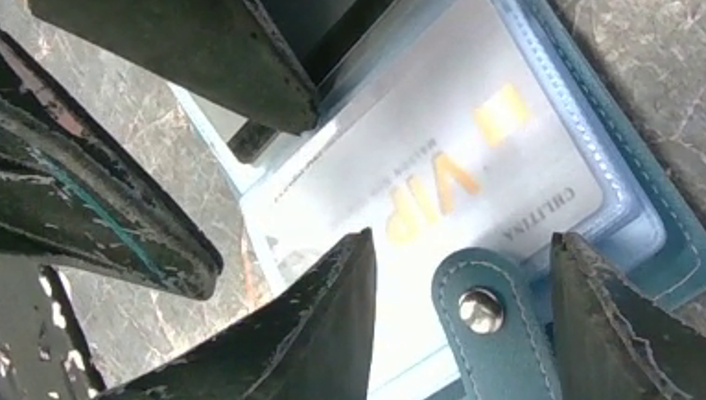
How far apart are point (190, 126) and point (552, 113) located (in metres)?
0.124

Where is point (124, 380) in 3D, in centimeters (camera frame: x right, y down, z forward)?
(-7.2, 5.8, 27.3)

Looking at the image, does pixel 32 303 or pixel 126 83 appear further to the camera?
pixel 32 303

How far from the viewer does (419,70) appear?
0.171 metres

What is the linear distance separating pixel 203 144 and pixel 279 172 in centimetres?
4.1

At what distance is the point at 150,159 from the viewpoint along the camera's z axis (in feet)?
0.833

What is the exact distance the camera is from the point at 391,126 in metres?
0.177

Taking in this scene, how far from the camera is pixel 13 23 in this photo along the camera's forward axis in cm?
29.6

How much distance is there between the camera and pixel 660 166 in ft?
0.493

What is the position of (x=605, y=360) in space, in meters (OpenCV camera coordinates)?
(0.028, 0.018, 0.086)

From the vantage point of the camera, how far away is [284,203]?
0.202 m

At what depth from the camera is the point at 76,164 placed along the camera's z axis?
146 mm

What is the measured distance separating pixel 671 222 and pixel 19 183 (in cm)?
12.1

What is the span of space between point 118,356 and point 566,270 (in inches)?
7.56

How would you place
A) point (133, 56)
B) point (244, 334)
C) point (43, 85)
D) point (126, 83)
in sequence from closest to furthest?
point (244, 334), point (43, 85), point (133, 56), point (126, 83)

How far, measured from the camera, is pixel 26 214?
160 mm

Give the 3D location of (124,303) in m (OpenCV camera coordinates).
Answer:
(-0.071, 0.032, 0.269)

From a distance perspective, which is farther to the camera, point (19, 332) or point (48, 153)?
point (19, 332)

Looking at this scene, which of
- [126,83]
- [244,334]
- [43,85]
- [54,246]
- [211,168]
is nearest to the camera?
[244,334]

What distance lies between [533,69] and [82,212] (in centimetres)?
8.9

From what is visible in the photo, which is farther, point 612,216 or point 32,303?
point 32,303

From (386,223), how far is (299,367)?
0.308 feet

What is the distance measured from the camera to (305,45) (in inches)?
7.64
